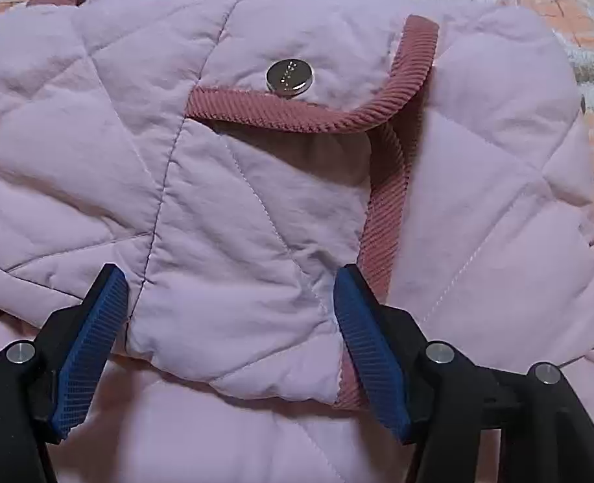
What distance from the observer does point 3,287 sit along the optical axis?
11.2 centimetres

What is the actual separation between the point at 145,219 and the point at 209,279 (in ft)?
0.090

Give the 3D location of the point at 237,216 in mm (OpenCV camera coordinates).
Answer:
(-17, -7, 116)

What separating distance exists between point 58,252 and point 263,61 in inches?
3.74

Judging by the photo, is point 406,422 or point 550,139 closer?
point 406,422

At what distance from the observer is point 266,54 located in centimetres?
12.6

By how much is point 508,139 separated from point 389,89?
2.01 inches

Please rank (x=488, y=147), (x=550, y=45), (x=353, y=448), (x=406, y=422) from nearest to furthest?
1. (x=406, y=422)
2. (x=353, y=448)
3. (x=488, y=147)
4. (x=550, y=45)

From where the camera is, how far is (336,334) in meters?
0.113

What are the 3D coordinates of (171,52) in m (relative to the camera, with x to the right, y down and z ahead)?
(-0.045, -0.068, 0.127)

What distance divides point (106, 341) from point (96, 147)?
68 mm

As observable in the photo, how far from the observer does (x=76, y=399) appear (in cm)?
6.9

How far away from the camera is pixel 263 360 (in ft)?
0.360

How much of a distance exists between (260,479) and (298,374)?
0.033 meters

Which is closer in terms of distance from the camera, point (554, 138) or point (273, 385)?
point (273, 385)

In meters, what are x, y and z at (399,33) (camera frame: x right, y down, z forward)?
(0.041, -0.075, 0.131)

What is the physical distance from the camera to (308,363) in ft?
0.357

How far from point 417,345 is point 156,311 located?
2.89 inches

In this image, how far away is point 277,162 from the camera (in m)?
0.118

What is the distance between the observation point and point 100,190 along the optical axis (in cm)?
11.7

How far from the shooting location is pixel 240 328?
0.111 meters

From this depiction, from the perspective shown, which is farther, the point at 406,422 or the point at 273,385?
the point at 273,385

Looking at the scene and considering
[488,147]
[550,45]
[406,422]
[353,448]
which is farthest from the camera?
[550,45]
